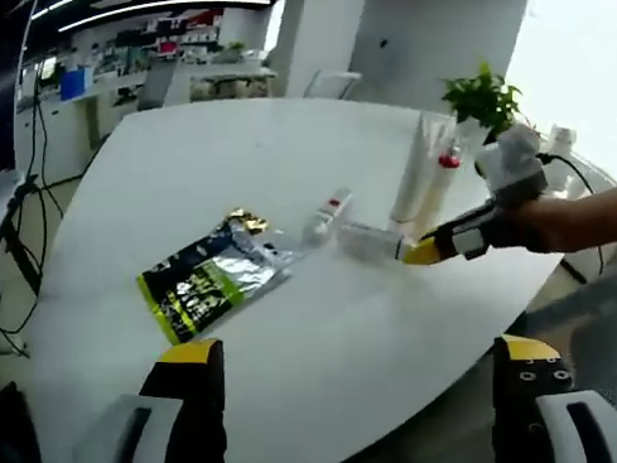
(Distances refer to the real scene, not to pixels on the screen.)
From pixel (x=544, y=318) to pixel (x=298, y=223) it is 37.5 cm.
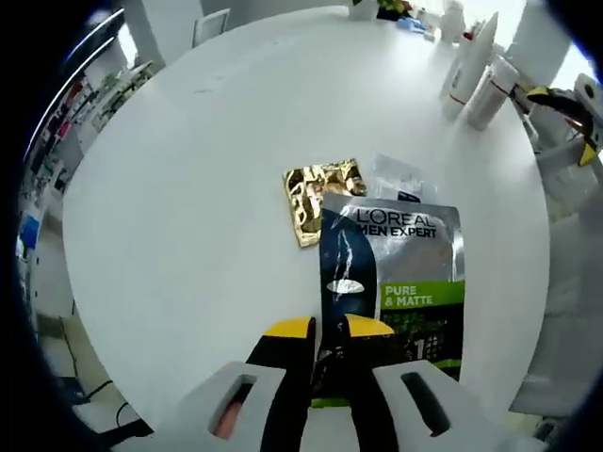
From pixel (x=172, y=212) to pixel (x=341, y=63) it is 32.1 cm.
